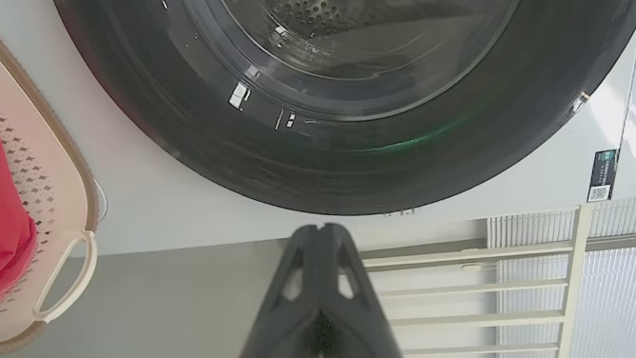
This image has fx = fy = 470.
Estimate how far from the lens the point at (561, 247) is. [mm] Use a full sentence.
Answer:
In this image, the depth of the point at (561, 247) is roughly 1537 mm.
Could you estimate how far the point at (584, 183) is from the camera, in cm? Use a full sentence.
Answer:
The estimated depth of the point at (584, 183) from the camera is 47.9 cm.
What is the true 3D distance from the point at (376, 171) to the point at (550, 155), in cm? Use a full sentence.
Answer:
The vector from the point at (376, 171) to the point at (550, 155) has a length of 17.8 cm.
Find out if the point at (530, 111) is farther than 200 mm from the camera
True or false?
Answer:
true
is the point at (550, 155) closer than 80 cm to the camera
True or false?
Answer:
true
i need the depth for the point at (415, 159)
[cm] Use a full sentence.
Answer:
The point at (415, 159) sits 43.7 cm from the camera.
